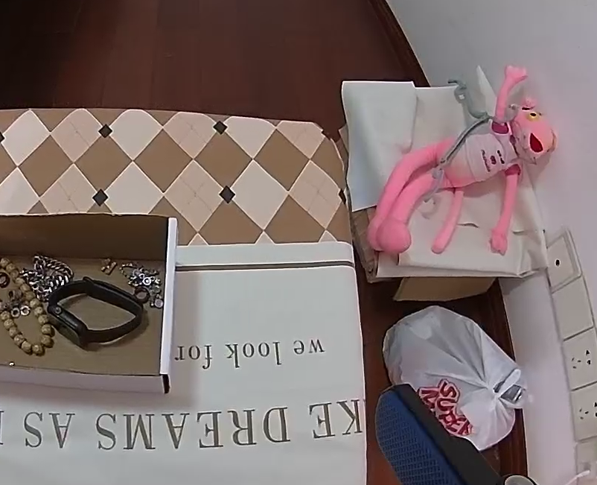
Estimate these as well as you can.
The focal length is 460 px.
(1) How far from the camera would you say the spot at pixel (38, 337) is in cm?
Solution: 32.4 cm
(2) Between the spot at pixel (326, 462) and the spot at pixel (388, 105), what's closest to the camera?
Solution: the spot at pixel (326, 462)
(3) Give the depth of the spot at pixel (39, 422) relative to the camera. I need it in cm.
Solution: 29.5 cm
